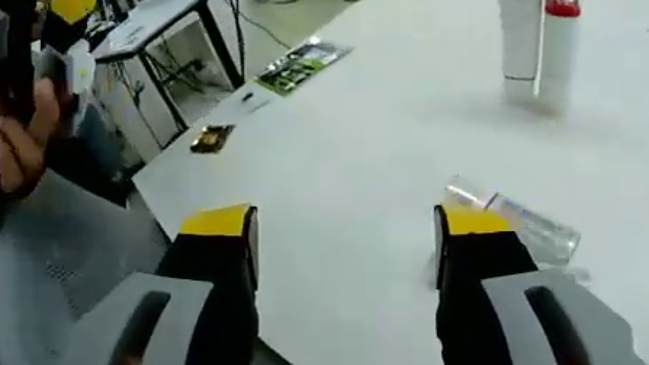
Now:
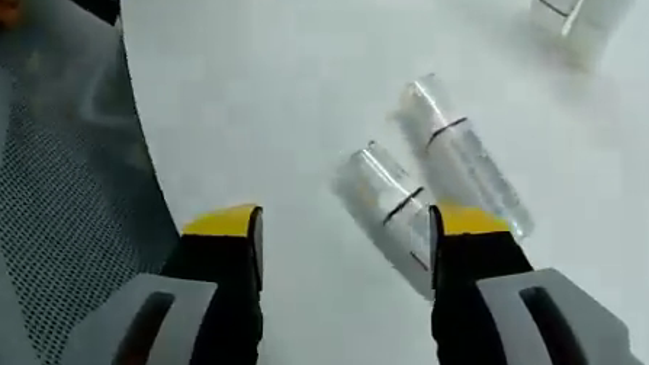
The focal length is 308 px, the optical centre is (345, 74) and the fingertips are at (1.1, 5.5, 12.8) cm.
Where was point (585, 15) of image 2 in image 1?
[547, 72]
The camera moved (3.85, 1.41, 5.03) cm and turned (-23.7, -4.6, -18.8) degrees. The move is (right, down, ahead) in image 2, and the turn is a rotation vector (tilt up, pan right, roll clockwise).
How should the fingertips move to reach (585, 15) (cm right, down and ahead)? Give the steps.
Same point in image 1: (547, 72)
Lens distortion: too large to triangulate
Depth by eye ≈ 19.5 cm
Right of the camera ≈ 20.0 cm
Down from the camera ≈ -4.9 cm
Offset = (right, down, depth) - fingertips = (20.0, -4.9, 19.5) - (1.1, 5.5, 12.8) = (18.9, -10.4, 6.7) cm
Between the fingers? no
